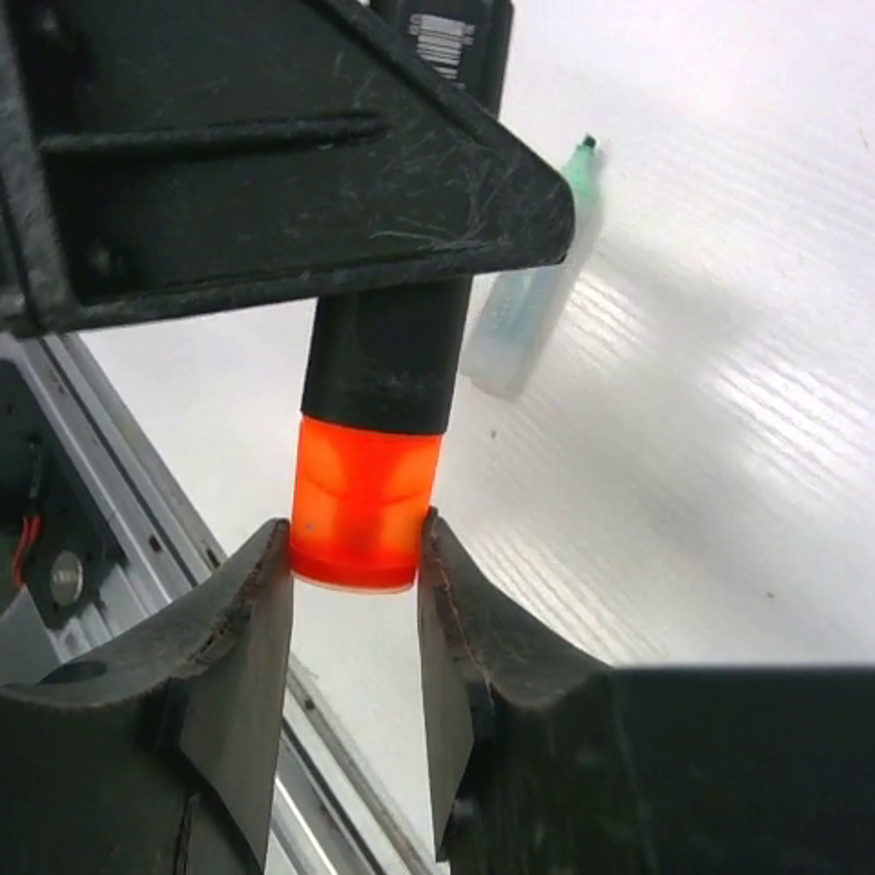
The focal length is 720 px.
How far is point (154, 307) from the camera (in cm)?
10.0
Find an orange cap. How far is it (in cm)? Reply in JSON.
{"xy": [363, 482], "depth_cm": 13.2}
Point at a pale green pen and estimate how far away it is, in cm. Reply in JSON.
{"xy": [525, 301], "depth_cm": 27.8}
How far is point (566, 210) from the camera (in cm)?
11.8
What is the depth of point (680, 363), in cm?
24.2
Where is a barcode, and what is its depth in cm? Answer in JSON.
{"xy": [443, 37], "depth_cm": 11.8}
